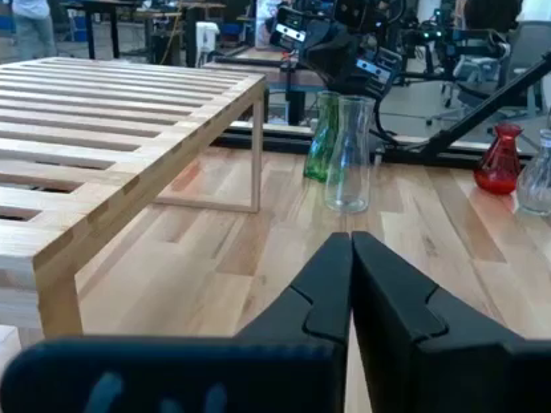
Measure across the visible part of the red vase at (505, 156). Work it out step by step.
Physical span ≈ 10.3 cm
Edge pixels: (489, 190), (519, 128)
Span in pixels = √((519 − 489)² + (190 − 128)²) = 69 px
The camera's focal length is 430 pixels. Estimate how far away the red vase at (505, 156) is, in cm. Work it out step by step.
Distance = focal length × physical span ÷ span in pixels = 430 × 10.3 ÷ 69 = 64.2 cm
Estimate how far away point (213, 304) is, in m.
0.369
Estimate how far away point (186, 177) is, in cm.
63.1
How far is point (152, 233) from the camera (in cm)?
47.5
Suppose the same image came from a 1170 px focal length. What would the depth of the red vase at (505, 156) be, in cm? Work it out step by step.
Distance = focal length × physical span ÷ span in pixels = 1170 × 10.3 ÷ 69 = 174.7 cm
